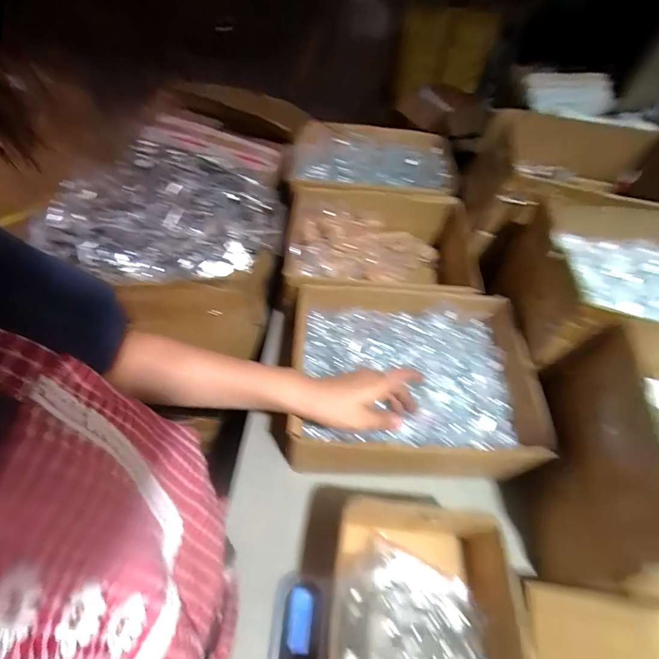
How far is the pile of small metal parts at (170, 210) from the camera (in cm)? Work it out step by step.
Endpoints: (58, 189), (276, 248)
Actual size ≈ 41.9 cm
Size in pixels = sqrt((276 - 58)^2 + (248 - 189)^2) = 226 px
Focal length ≈ 380 px
Distance = focal length * actual size / size in pixels = 380 * 41.9 / 226 = 70.5 cm
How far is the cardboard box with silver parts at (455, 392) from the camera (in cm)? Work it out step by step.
Endpoints: (282, 426), (552, 424)
Actual size ≈ 37.9 cm
Size in pixels = sqrt((552 - 282)^2 + (426 - 424)^2) = 270 px
Distance = focal length * actual size / size in pixels = 380 * 37.9 / 270 = 53.3 cm
